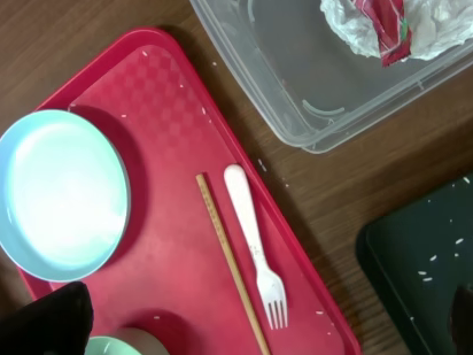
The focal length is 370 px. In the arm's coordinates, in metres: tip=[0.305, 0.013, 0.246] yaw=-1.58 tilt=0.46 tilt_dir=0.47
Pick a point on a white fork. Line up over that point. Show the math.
White fork: pixel (269, 282)
Where the gripper would land: (333, 195)
Gap right in the picture ~ -0.059 m
Gap up in the picture ~ -0.084 m
Picture right, in the arm's axes = (cos(yaw), sin(yaw)) = (cos(-1.58), sin(-1.58)) = (-0.009, -1.000)
Picture up, in the arm's axes = (-sin(yaw), cos(yaw)) = (1.000, -0.009)
Move = gap right * picture right + gap up * picture up = -0.059 * (-0.009, -1.000) + (-0.084) * (1.000, -0.009) = (-0.083, 0.060) m
New position = tip + move = (0.305, 0.013) + (-0.083, 0.060) = (0.222, 0.073) m
Distance to move = sqrt((-0.083)**2 + 0.060**2) = 0.102 m
Lined up before moving (within 0.02 m)? 0.102 >= 0.02, so no
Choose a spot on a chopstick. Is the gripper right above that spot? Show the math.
Chopstick: pixel (200, 177)
Where the gripper would land: (333, 195)
Gap right in the picture ~ -0.132 m
Gap up in the picture ~ 0.015 m
Picture right, in the arm's axes = (cos(yaw), sin(yaw)) = (cos(-1.58), sin(-1.58)) = (-0.009, -1.000)
Picture up, in the arm's axes = (-sin(yaw), cos(yaw)) = (1.000, -0.009)
Move = gap right * picture right + gap up * picture up = -0.132 * (-0.009, -1.000) + 0.015 * (1.000, -0.009) = (0.016, 0.132) m
New position = tip + move = (0.305, 0.013) + (0.016, 0.132) = (0.321, 0.145) m
Distance to move = sqrt(0.016**2 + 0.132**2) = 0.133 m
Lined up (within 0.02 m)? 0.133 >= 0.02, so no
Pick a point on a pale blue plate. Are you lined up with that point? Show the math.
Pale blue plate: pixel (57, 199)
Where the gripper would land: (333, 195)
Gap right in the picture ~ -0.306 m
Gap up in the picture ~ -0.014 m
Picture right, in the arm's axes = (cos(yaw), sin(yaw)) = (cos(-1.58), sin(-1.58)) = (-0.009, -1.000)
Picture up, in the arm's axes = (-sin(yaw), cos(yaw)) = (1.000, -0.009)
Move = gap right * picture right + gap up * picture up = -0.306 * (-0.009, -1.000) + (-0.014) * (1.000, -0.009) = (-0.011, 0.306) m
New position = tip + move = (0.305, 0.013) + (-0.011, 0.306) = (0.294, 0.319) m
Distance to move = sqrt((-0.011)**2 + 0.306**2) = 0.306 m
Lined up (within 0.02 m)? 0.306 >= 0.02, so no
